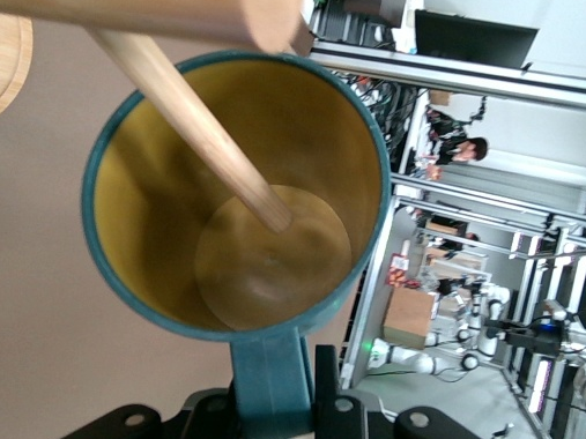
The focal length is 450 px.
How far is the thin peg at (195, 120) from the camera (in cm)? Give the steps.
Actual span ≈ 1.0 cm
Endpoints: (179, 135), (208, 109)
Span in the image = √((208 − 179)² + (135 − 109)²) = 39 px
Distance = focal length × actual span / span in the image = 450 × 1.0 / 39 = 11.5 cm
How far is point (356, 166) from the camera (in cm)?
14.7
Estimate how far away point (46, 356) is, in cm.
42.2
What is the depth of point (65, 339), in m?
0.439
